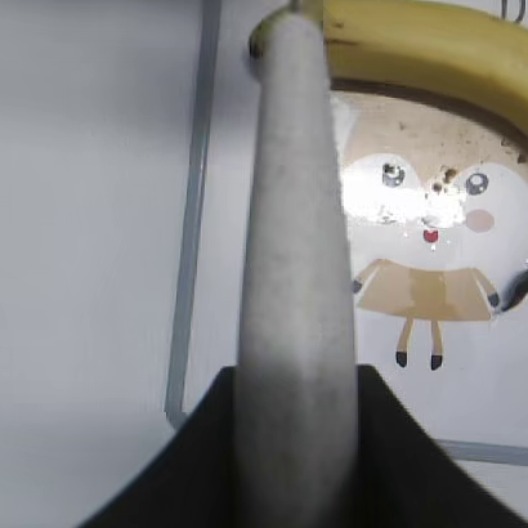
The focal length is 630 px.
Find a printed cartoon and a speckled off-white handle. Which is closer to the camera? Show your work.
Printed cartoon: pixel (444, 226), depth ~ 29.0 cm
Speckled off-white handle: pixel (295, 408), depth ~ 8.9 cm
Comparison: 8.9 < 29.0
Answer: speckled off-white handle
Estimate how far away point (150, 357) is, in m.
0.293
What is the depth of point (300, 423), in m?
0.088
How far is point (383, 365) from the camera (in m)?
0.288
